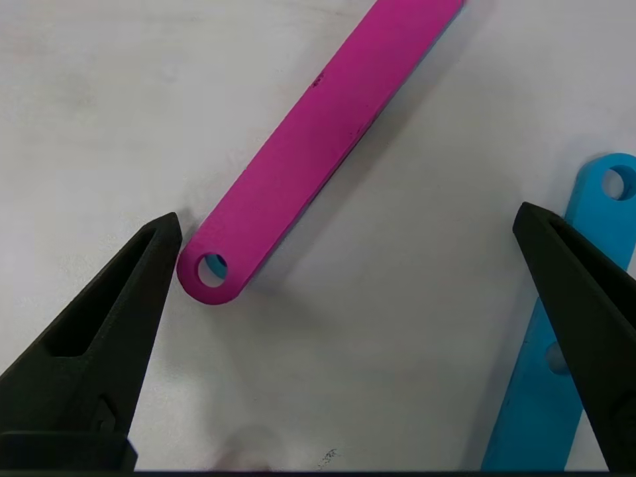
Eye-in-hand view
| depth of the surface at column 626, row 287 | 3.5 in |
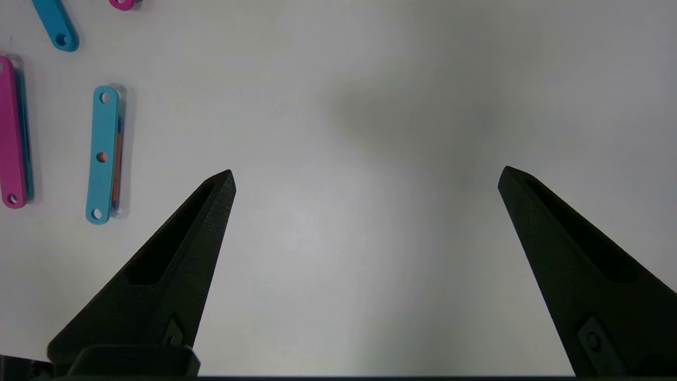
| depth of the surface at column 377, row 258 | 11.9 in |
